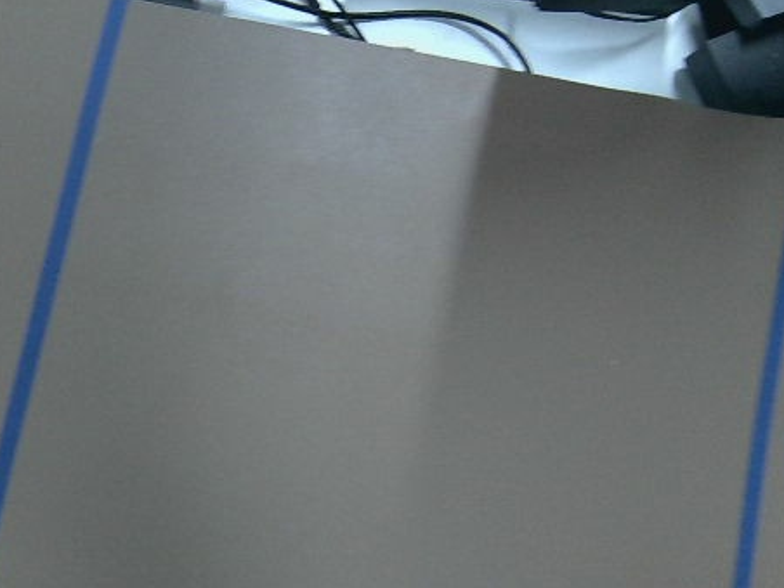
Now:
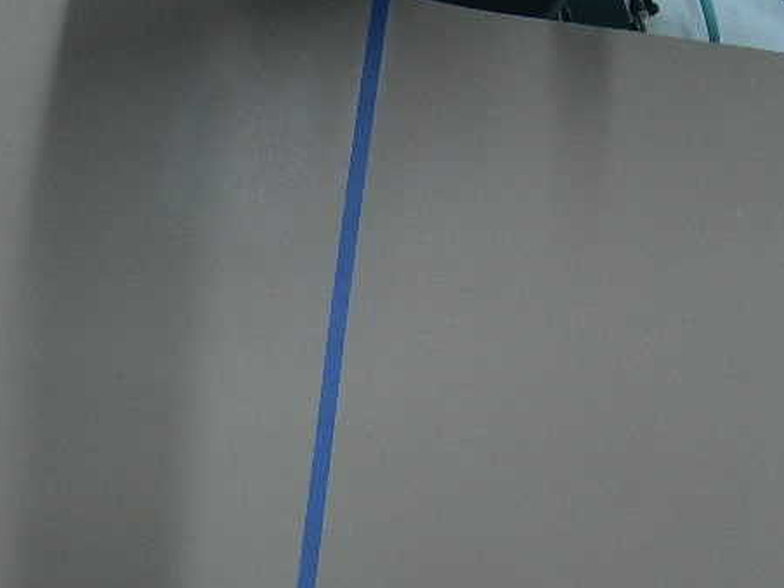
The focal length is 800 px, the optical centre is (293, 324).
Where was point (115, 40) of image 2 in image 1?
[539, 159]
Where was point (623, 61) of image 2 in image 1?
out of view
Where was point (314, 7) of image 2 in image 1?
[746, 135]
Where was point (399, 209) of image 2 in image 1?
out of view
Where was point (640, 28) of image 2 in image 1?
out of view
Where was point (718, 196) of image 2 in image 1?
out of view
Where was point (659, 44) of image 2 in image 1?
out of view
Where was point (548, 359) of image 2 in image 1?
out of view
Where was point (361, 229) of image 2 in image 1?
out of view
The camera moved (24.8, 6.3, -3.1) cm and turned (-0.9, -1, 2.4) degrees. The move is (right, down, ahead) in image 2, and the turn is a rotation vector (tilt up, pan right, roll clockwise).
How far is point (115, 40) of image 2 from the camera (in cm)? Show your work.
In image 1: (539, 159)
Lens distortion: small
Corrected for the turn = (539, 159) rotated by (0.9, 1, -2.4) degrees = (548, 134)
Shift in x = 548 - 115 = 433 px
Pixels from centre = 548 - 293 = 255 px
Depth = (focal length * move right - pixels from centre * move ahead) / shift = (800 * 24.8 - 255 * (-3.1)) / 433 = (19840 - (-790.5)) / 433 = 20630.5 / 433 = 47.6 cm
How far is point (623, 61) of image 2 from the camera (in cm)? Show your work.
In image 1: out of view, so can't triangulate
Depth by eye: about 48.8 cm
